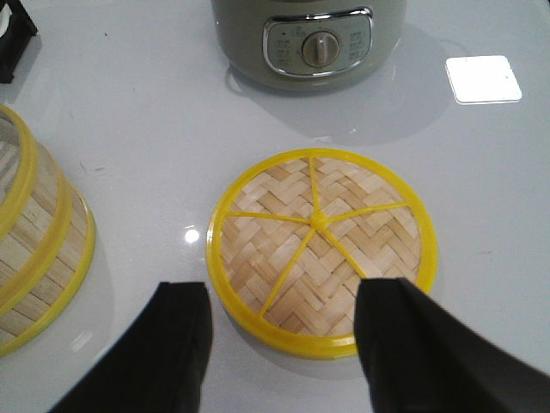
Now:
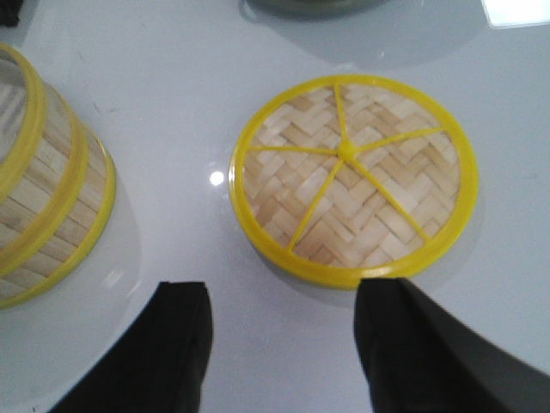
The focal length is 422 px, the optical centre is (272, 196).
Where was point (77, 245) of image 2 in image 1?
[51, 304]
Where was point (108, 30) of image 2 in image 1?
[100, 93]
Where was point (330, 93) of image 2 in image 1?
[305, 165]
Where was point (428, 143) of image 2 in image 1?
[392, 216]
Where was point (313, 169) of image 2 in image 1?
[286, 237]
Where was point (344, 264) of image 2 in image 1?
[312, 332]
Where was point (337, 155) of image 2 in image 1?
[309, 224]
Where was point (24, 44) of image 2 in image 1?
[16, 101]
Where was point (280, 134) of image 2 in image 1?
[258, 201]
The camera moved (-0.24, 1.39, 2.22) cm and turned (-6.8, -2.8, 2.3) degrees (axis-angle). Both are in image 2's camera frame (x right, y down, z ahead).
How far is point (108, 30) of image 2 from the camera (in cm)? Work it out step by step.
Match in image 1: (100, 93)
Lens distortion: small
Corrected for the turn = (100, 93) rotated by (6.8, 2.8, -2.3) degrees = (113, 47)
Shift in y = 47 - 30 = 17 px
Pixels from centre = 47 - 196 = -149 px
Depth = (focal length × move down - pixels from centre × move ahead) / shift = (422 × 1.39 - (-149) × 2.22) / 17 = (586.58 - (-330.78)) / 17 = 917.36 / 17 = 54.0 cm
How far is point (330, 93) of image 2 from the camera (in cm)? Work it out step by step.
Match in image 1: (305, 165)
Lens distortion: small
Corrected for the turn = (305, 165) rotated by (6.8, 2.8, -2.3) degrees = (324, 112)
Shift in y = 112 - 93 = 19 px
Pixels from centre = 112 - 196 = -84 px
Depth = (focal length × move down - pixels from centre × move ahead) / shift = (422 × 1.39 - (-84) × 2.22) / 19 = (586.58 - (-186.48)) / 19 = 773.06 / 19 = 40.7 cm
